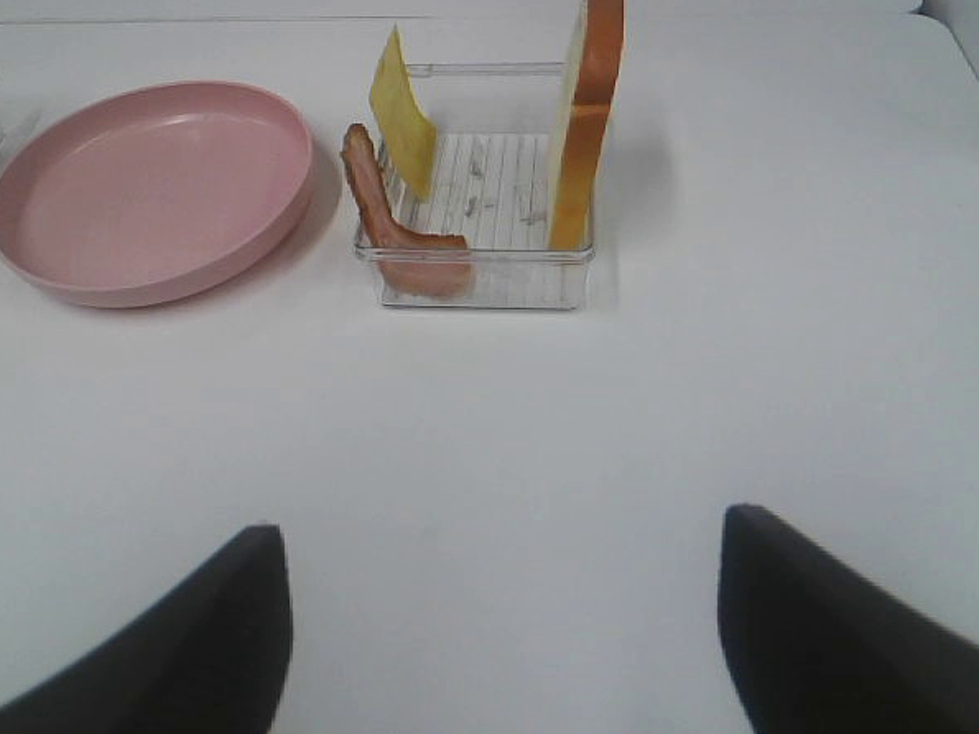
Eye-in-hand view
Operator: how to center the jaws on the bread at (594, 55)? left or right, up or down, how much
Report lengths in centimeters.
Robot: right by 5.4, up by 7.2
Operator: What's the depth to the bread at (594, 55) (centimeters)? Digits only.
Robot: 41.0
